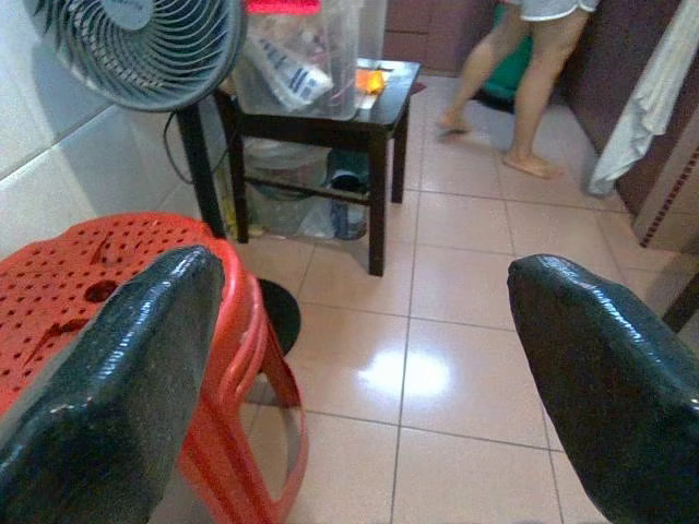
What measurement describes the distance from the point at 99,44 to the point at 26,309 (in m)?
0.319

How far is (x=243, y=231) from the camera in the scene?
1120mm

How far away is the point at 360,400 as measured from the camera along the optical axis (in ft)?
2.800

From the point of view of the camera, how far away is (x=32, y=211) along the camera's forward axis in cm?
59.7

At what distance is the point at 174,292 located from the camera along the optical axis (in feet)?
0.247

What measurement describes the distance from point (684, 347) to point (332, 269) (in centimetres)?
103.4

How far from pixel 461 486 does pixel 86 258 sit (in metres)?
0.669

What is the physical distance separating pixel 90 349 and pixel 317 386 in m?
0.848

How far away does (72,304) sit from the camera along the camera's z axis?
0.437 meters

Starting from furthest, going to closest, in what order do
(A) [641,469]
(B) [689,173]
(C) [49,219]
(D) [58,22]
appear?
1. (B) [689,173]
2. (C) [49,219]
3. (D) [58,22]
4. (A) [641,469]

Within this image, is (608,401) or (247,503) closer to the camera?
(608,401)

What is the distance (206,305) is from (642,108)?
4.282 ft

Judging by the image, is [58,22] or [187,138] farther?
[187,138]

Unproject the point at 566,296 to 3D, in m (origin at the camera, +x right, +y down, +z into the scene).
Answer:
(0.038, 0.007, 0.078)

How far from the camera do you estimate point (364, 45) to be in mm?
805

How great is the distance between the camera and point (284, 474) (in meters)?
0.759

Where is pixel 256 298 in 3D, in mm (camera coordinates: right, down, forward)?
(-107, 46, 499)

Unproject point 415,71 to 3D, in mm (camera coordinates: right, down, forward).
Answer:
(150, -434, 1021)

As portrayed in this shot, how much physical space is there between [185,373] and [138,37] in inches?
21.85

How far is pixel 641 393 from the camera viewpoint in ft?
0.199

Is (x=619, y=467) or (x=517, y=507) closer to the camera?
(x=619, y=467)

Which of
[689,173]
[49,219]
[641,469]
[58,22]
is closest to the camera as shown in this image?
[641,469]

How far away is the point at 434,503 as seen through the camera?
2.386 ft
